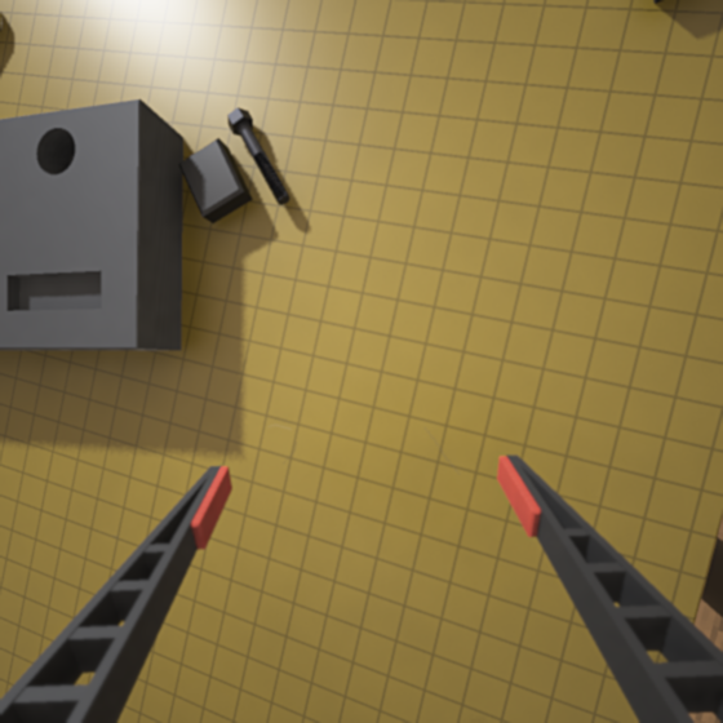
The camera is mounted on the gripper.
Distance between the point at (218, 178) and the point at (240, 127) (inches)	1.0 inches
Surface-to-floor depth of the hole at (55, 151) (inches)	0.5 inches
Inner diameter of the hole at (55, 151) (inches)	0.8 inches
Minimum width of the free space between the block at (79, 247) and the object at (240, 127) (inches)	1.0 inches
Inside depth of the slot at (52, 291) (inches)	0.2 inches
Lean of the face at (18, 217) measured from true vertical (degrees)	90°
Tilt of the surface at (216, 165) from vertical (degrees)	90°
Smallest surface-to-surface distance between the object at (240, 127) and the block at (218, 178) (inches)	0.2 inches
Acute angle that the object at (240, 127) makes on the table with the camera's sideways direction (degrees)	61°
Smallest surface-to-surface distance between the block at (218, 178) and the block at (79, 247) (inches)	0.2 inches
